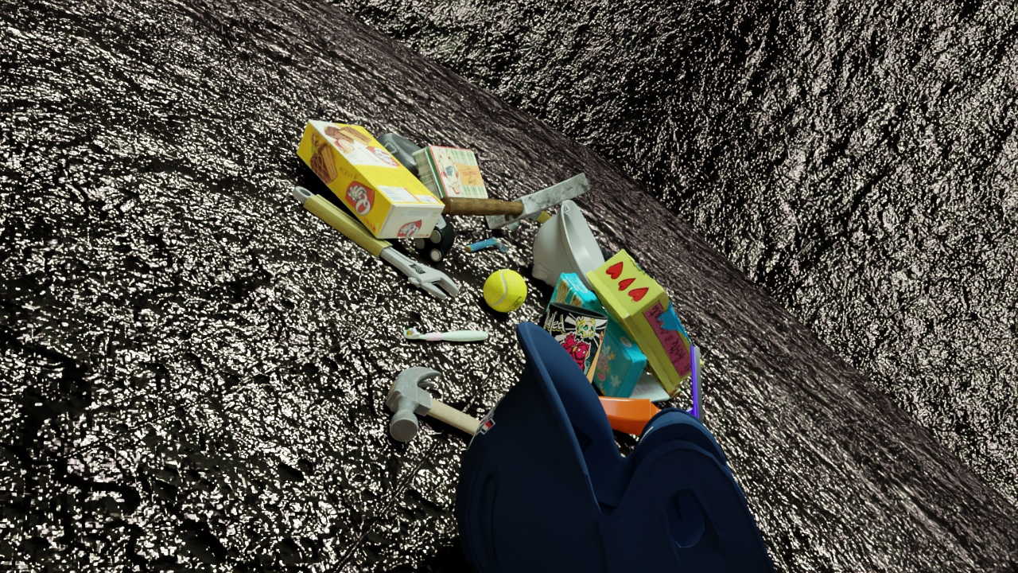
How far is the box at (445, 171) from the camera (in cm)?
142.8
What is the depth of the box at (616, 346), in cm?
114.9
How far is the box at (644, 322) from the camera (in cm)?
112.8
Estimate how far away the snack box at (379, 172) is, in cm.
110.8
